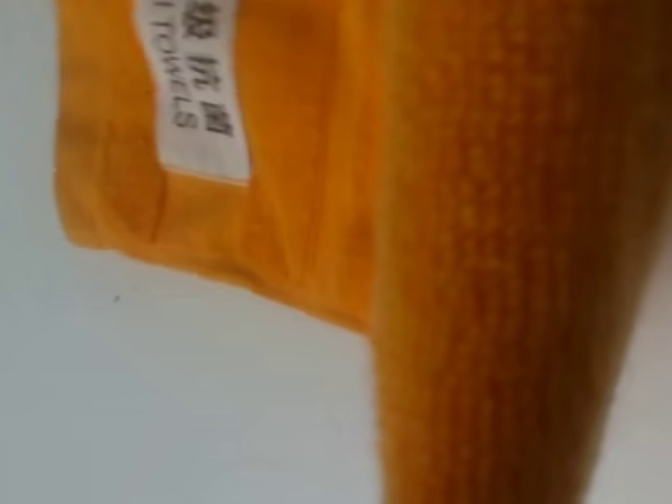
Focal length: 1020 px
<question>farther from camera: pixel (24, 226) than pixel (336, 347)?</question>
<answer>yes</answer>
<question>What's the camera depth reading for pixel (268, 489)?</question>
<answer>approx. 0.328 m</answer>
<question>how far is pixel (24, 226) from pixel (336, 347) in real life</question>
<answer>approx. 0.127 m</answer>
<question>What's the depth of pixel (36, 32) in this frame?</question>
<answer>approx. 0.342 m</answer>
